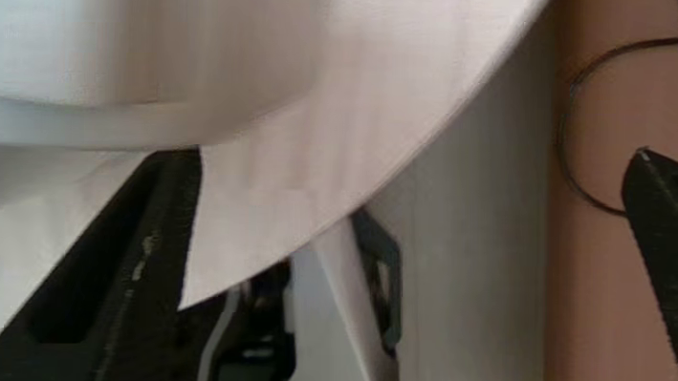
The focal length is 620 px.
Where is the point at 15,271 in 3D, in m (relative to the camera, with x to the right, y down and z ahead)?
(-0.132, 0.033, 0.258)

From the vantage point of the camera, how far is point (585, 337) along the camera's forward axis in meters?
0.55

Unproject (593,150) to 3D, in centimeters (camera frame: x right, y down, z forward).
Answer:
(21.4, -3.4, 50.5)

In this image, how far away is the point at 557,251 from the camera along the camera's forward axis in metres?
0.55

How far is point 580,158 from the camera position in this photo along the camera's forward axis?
50.9cm

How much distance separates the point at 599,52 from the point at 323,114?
1.126ft

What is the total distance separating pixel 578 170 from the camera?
51.2cm

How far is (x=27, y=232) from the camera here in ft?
0.83

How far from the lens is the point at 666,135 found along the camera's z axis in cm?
49.8

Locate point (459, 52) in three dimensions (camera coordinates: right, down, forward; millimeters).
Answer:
(43, -49, 217)

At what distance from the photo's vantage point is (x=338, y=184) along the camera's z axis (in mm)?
234

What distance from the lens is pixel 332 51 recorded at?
222mm

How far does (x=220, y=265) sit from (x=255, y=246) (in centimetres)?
1.7

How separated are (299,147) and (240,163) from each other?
2.4cm

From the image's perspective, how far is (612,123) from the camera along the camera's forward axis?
1.630 ft
